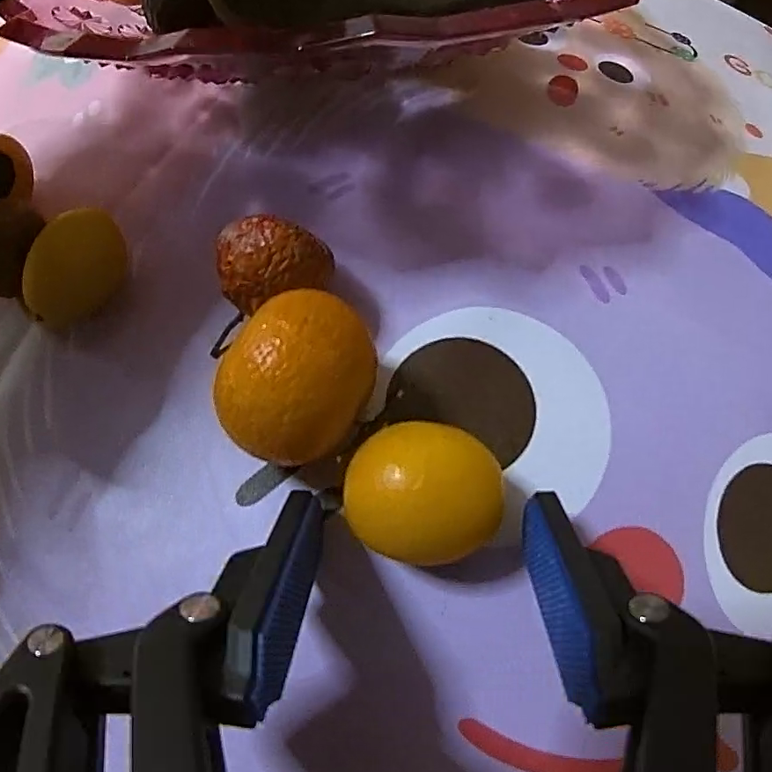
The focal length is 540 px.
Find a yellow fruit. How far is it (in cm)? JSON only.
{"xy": [422, 490], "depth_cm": 10.6}
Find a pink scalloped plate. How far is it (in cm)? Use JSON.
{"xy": [55, 14], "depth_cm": 13.9}
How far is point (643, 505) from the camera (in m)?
0.14
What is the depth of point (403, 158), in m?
0.18
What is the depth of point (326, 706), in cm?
10.9
